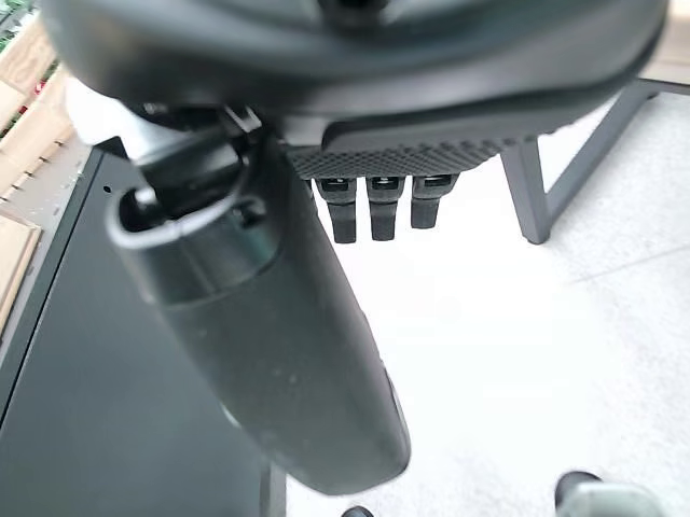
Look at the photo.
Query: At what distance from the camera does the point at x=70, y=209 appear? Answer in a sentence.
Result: The camera sees the point at x=70, y=209 at a depth of 43.9 cm.
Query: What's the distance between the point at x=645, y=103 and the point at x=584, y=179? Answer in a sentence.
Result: Measured point to point, the point at x=645, y=103 and the point at x=584, y=179 are 16.8 cm apart.
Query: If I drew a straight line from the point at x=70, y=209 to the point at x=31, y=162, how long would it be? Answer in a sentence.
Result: The point at x=70, y=209 and the point at x=31, y=162 are 32.5 cm apart.
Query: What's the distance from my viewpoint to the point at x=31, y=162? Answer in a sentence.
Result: From where the picture was taken, the point at x=31, y=162 is about 62.3 cm away.
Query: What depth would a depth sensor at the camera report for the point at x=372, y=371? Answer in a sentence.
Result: From the viewpoint of this photo, the point at x=372, y=371 is 7.7 cm away.
